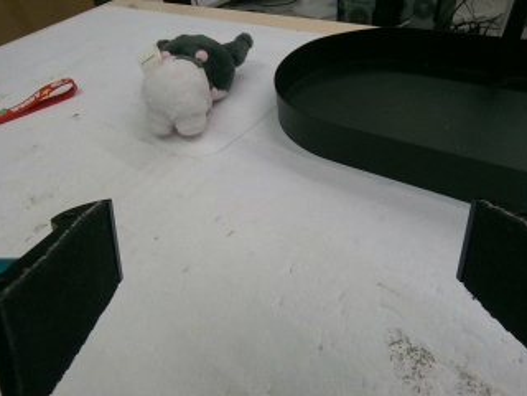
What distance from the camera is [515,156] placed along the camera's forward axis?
226 millimetres

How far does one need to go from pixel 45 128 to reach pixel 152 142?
0.120m

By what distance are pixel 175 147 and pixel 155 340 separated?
0.152 meters

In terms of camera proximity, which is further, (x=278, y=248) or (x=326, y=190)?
(x=326, y=190)

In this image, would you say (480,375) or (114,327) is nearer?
(480,375)

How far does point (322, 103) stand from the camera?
29.4 cm

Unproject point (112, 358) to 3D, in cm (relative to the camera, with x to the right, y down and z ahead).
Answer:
(-6.8, 7.3, 15.9)

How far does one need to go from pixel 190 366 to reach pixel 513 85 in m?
0.302

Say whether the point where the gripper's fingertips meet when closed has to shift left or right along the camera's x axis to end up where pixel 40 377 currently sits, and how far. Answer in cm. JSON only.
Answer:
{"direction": "left", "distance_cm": 4.4}

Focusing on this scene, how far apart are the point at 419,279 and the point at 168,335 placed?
0.121 m

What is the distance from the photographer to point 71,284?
2.81 inches

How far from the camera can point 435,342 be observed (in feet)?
0.496

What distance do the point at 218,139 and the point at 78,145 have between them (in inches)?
4.74

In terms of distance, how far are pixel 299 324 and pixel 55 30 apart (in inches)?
23.51

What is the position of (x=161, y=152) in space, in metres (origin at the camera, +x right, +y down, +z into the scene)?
(-0.077, -0.034, 0.270)

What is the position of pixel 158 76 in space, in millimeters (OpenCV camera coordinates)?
(-74, -85, 248)

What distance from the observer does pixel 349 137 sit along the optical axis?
0.221m

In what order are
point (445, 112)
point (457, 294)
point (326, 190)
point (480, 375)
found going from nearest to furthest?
point (480, 375)
point (457, 294)
point (326, 190)
point (445, 112)

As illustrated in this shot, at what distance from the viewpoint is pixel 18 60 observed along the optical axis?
0.461m

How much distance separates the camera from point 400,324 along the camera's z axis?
0.158 metres

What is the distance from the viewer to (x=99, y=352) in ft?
0.532

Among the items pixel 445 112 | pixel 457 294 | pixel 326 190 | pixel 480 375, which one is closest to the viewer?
pixel 480 375

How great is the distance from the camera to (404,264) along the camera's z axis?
180 mm

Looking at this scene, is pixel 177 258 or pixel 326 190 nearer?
pixel 177 258

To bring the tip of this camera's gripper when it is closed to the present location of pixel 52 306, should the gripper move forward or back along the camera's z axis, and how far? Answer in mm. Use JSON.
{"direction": "back", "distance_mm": 48}

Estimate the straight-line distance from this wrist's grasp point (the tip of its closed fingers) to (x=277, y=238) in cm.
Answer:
8.8

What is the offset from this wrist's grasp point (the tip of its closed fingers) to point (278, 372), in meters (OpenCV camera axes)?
(0.002, 0.066, 0.036)
